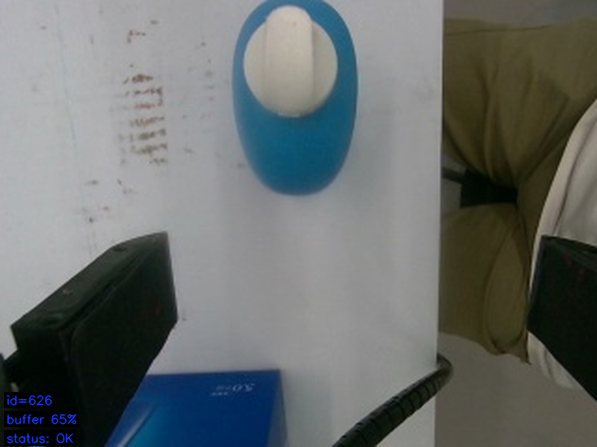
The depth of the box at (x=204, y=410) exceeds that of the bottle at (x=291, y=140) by fifteen centimetres.
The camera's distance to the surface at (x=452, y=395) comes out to one hundred three centimetres.
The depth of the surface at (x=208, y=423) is twenty-nine centimetres.
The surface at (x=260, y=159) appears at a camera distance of seventeen centimetres.
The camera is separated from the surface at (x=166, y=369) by thirty-six centimetres.
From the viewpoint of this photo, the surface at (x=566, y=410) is one hundred three centimetres away.
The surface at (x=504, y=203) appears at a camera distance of forty-nine centimetres.
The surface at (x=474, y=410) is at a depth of one hundred three centimetres.
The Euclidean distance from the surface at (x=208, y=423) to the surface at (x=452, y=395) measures ninety-two centimetres.
